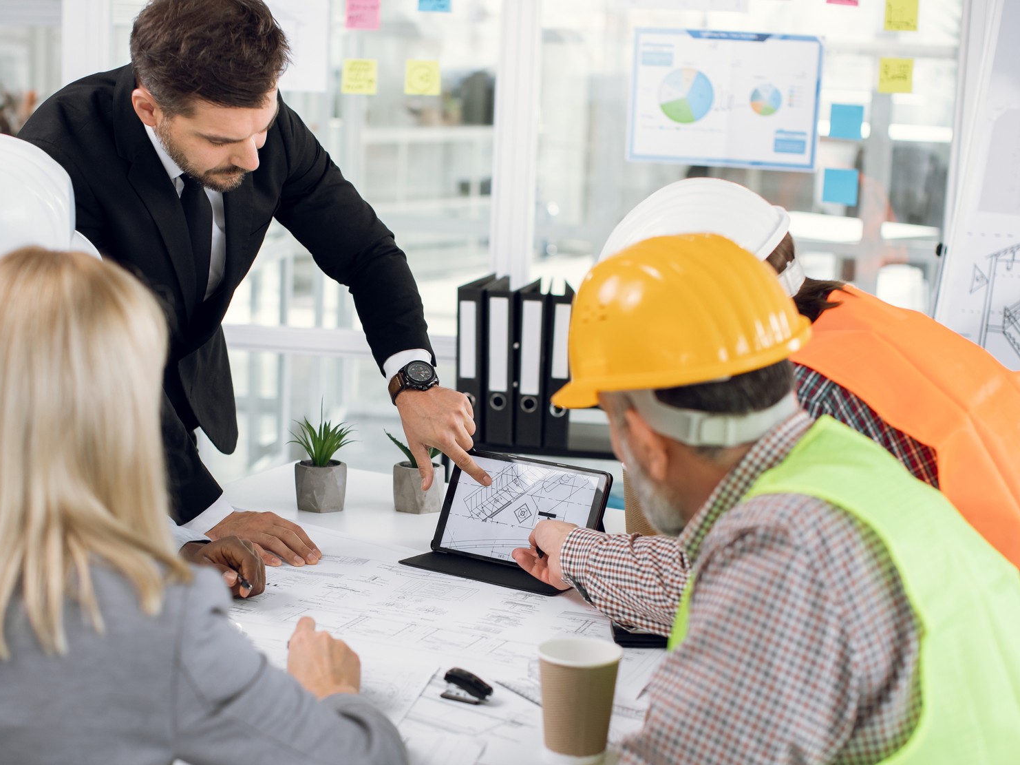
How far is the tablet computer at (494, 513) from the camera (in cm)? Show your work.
Edges: (444, 495), (603, 529)
True span ≈ 26.4 cm
Span in pixels = √((603 - 444)² + (529 - 495)²) = 163 px
Focal length ≈ 1140 px
Distance from the camera = focal length × true span / span in pixels = 1140 × 26.4 / 163 = 184.6 cm
